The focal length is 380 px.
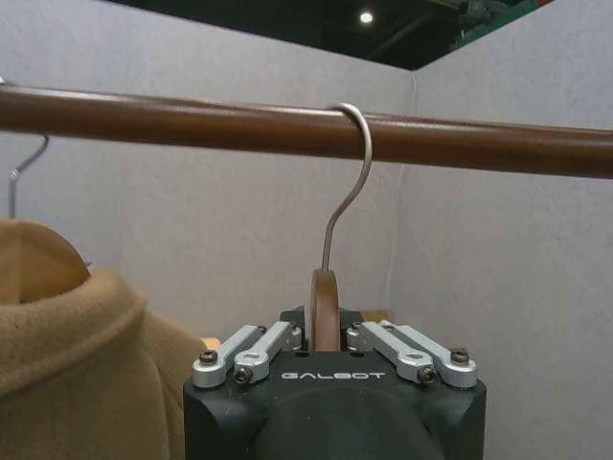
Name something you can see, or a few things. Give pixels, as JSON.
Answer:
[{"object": "wooden hanger", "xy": [325, 302]}]

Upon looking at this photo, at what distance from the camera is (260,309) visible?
97.1 cm
